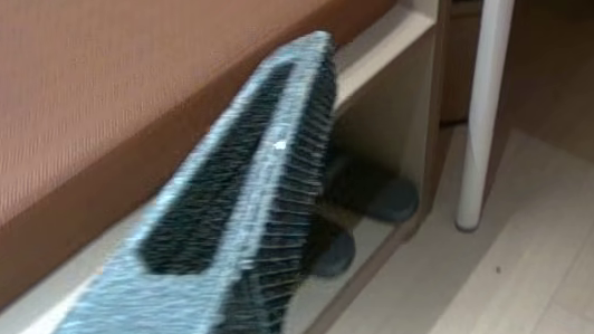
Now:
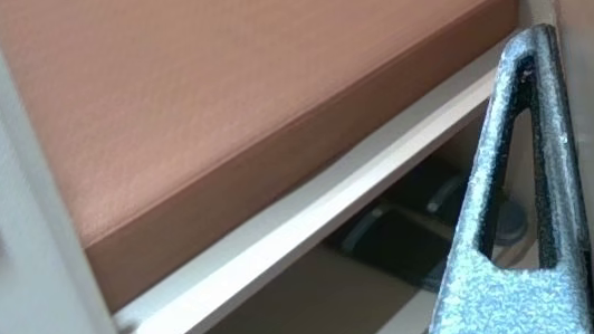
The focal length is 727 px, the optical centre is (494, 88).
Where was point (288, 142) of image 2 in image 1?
[142, 149]
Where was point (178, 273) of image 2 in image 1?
[20, 303]
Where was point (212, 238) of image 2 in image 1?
[59, 261]
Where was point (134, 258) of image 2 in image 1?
out of view
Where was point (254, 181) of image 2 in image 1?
[104, 195]
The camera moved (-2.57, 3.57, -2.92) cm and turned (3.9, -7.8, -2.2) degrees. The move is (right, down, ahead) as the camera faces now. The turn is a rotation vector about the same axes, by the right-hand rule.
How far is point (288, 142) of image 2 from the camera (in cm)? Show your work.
Match in image 1: (142, 149)
Lens distortion: small
Corrected for the turn = (142, 149) rotated by (-3.9, 7.8, 2.2) degrees = (252, 183)
Shift in y = 183 - 142 = 41 px
Pixels from centre = 183 - 88 = 95 px
Depth = (focal length * move down - pixels from centre * move ahead) / shift = (727 * 3.57 - 95 * (-2.92)) / 41 = (2595.39 - (-277.4)) / 41 = 2872.79 / 41 = 70.1 cm
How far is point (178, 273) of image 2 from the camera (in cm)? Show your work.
Match in image 1: (20, 303)
Lens distortion: small
Corrected for the turn = (20, 303) rotated by (-3.9, 7.8, 2.2) degrees = (134, 324)
Shift in y = 324 - 273 = 51 px
Pixels from centre = 324 - 88 = 236 px
Depth = (focal length * move down - pixels from centre * move ahead) / shift = (727 * 3.57 - 236 * (-2.92)) / 51 = (2595.39 - (-689.12)) / 51 = 3284.51 / 51 = 64.4 cm
